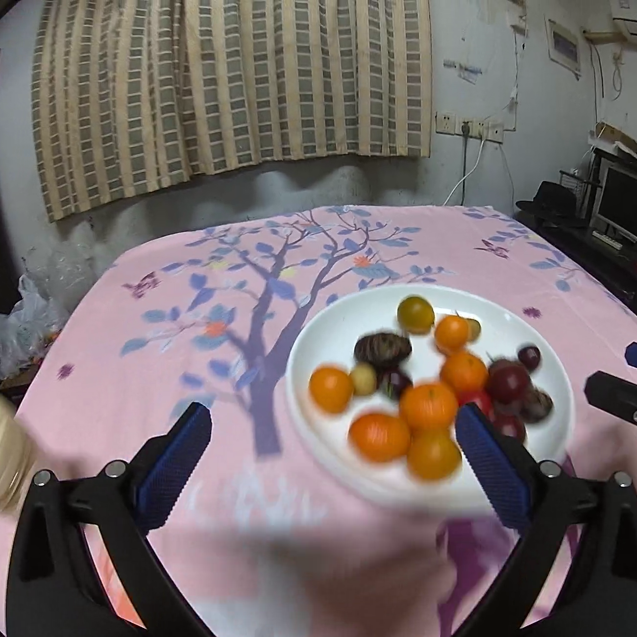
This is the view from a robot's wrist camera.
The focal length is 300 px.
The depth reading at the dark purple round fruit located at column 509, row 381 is 19.8 cm.
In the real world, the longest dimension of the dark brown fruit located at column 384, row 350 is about 5.1 cm.
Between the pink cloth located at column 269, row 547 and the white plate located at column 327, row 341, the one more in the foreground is the pink cloth.
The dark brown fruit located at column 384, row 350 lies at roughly 25.9 cm from the camera.
